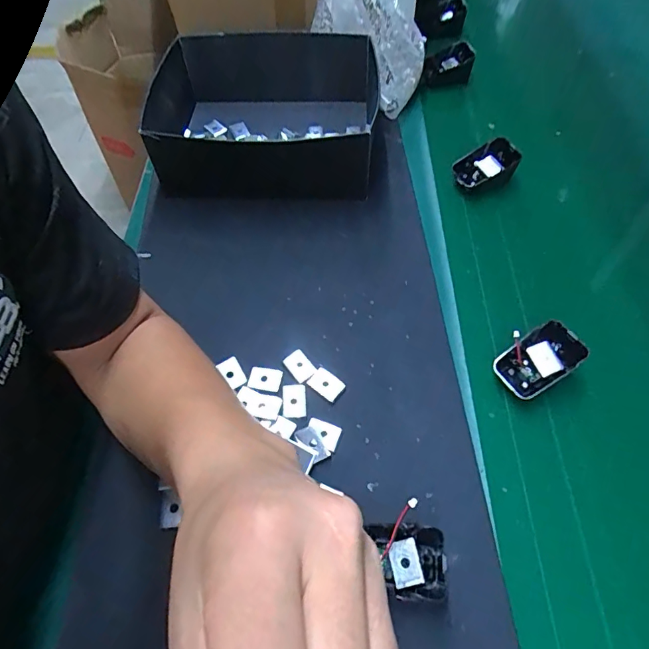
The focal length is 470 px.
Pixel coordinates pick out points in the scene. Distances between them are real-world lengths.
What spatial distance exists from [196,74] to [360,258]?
0.351 metres

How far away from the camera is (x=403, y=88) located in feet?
1.979

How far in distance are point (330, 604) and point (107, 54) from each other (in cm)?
147.0

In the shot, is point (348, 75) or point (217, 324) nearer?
point (217, 324)

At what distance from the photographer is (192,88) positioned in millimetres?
614

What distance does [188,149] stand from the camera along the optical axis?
482mm

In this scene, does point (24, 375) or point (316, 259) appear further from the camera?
point (316, 259)

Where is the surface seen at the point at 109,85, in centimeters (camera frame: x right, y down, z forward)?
(-50.1, -55.6, 109.3)

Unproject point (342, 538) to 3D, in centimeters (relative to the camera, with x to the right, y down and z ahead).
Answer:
(0.5, 6.0, 13.2)

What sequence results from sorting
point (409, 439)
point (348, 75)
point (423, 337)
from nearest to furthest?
point (409, 439)
point (423, 337)
point (348, 75)

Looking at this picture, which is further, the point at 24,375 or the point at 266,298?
the point at 266,298

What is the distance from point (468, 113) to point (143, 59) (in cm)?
113.7

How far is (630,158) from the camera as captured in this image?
977 millimetres

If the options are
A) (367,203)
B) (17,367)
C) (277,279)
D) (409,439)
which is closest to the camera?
(17,367)

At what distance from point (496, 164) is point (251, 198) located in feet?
0.910

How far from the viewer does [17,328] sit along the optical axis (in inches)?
10.36

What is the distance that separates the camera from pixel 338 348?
426 mm

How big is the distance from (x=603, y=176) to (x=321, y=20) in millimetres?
800

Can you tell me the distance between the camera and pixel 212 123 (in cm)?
59.6

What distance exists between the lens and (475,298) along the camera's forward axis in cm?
46.5

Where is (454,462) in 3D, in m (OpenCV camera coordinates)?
(0.102, 0.108, 0.369)

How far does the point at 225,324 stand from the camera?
45.1 centimetres

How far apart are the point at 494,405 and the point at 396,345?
0.321 feet
